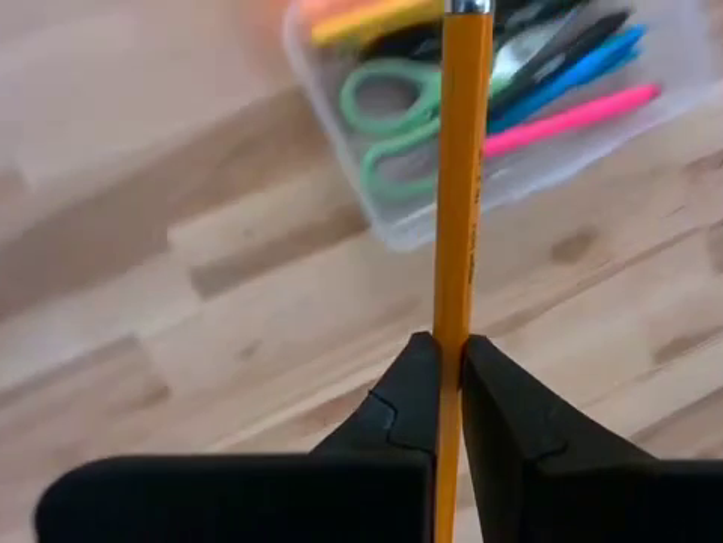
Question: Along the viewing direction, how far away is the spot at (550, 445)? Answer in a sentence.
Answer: The camera depth at the spot at (550, 445) is 5.9 centimeters.

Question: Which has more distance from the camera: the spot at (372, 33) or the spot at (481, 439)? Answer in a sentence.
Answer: In this photo, of the spot at (481, 439) and the spot at (372, 33), the more distant one is the spot at (372, 33).

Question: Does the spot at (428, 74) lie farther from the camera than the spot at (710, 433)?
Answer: no

